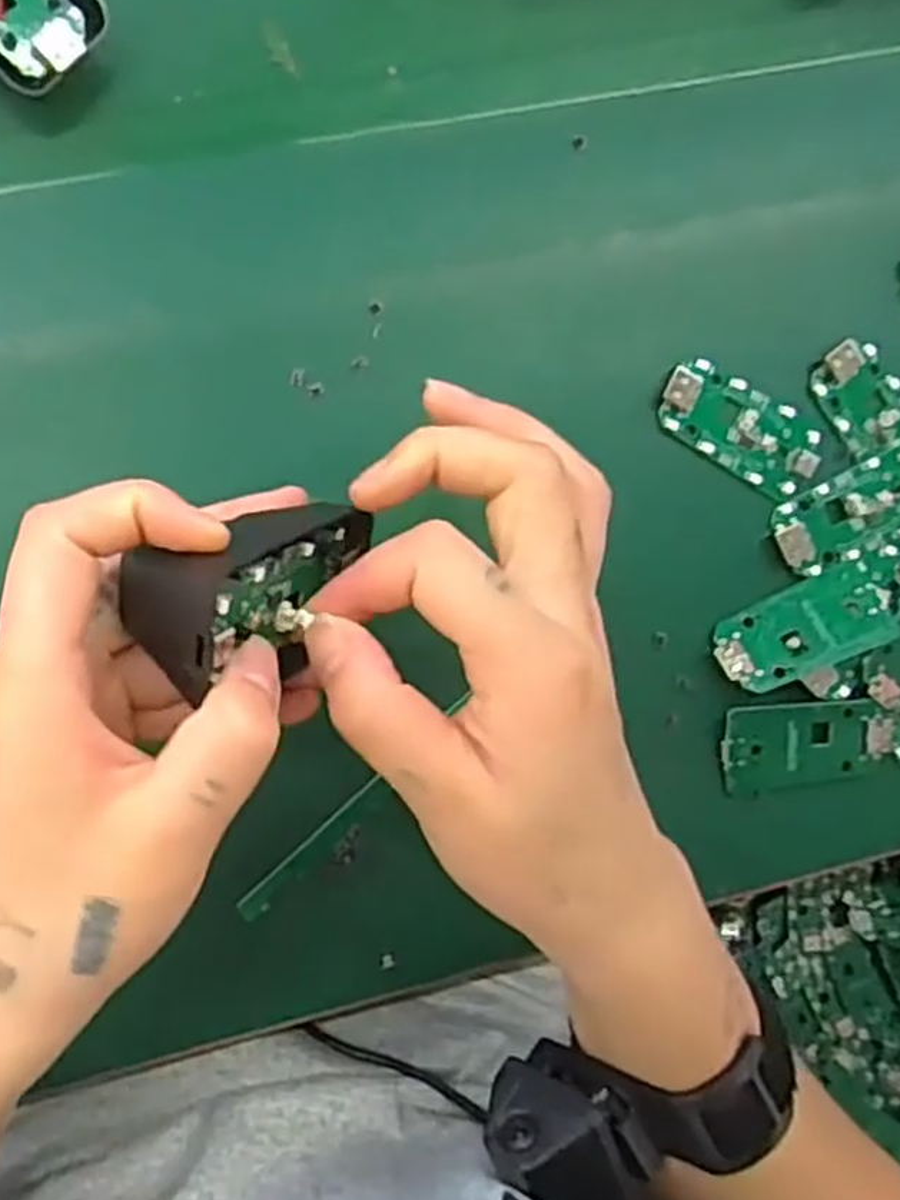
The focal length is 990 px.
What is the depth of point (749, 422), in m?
0.358
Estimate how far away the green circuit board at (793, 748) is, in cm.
35.9
